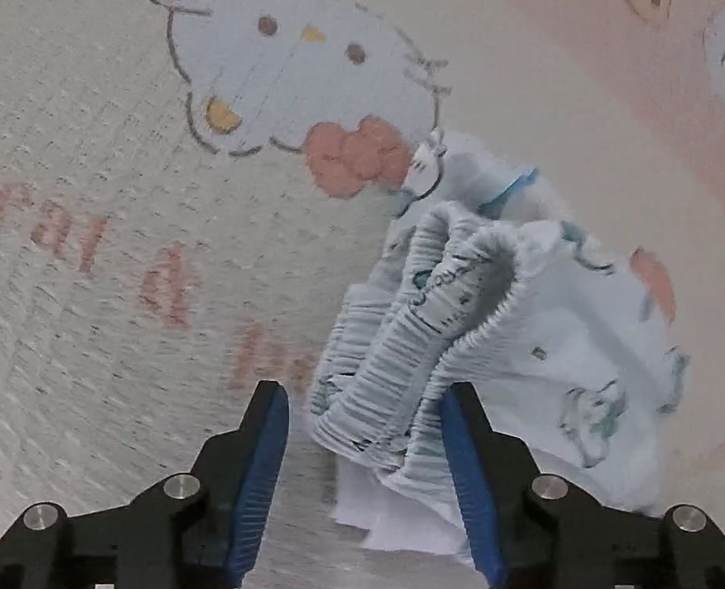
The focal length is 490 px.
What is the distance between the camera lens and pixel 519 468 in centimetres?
8.3

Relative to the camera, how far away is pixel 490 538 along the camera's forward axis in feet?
0.235

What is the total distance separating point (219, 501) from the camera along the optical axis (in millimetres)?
75

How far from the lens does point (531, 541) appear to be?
0.219ft

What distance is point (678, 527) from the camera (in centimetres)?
6.0

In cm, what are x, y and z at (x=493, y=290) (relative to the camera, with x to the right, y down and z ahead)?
(3.3, -0.1, 11.8)

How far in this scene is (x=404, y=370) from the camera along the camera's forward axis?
0.121 meters

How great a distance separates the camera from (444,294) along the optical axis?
117mm

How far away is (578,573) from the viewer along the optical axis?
2.18 inches

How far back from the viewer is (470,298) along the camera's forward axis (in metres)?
0.118

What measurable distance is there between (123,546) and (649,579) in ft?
0.278

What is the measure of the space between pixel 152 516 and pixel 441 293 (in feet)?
0.266

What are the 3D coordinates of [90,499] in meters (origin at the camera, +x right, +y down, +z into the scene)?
(-0.082, 0.064, 0.122)

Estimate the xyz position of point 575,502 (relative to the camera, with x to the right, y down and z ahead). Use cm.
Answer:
(3.5, 3.5, 7.0)

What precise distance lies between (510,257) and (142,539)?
0.326 ft
